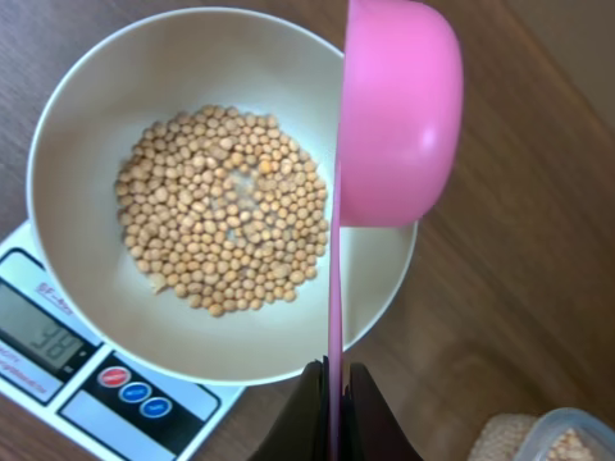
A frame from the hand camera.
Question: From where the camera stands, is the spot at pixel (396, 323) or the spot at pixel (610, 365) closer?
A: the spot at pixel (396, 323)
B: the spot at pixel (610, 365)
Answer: A

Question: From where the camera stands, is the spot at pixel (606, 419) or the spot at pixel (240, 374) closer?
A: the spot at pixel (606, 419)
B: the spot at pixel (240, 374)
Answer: B

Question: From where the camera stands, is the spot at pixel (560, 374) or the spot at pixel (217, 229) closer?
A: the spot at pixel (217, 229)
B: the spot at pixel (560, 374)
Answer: A

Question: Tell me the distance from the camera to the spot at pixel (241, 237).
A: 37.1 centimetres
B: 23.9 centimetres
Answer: B

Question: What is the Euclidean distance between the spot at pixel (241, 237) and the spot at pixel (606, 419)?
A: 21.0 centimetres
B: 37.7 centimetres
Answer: B

